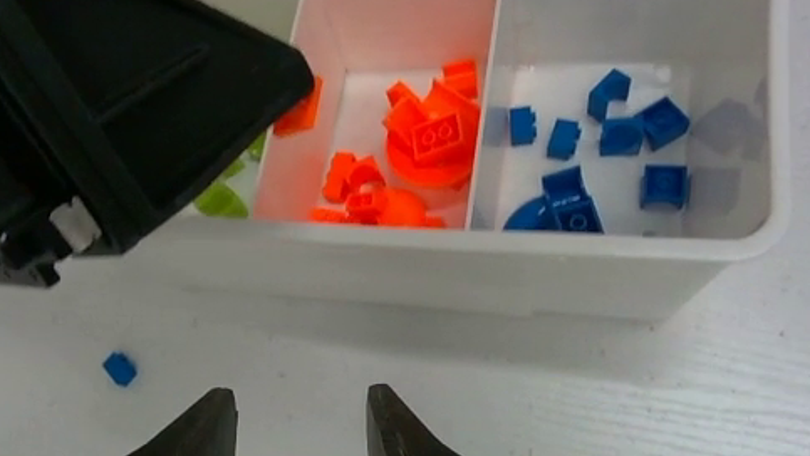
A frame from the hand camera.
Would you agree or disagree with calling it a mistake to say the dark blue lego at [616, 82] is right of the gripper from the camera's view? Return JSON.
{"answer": "disagree"}
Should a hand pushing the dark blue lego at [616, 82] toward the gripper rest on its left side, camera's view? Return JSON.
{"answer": "no"}
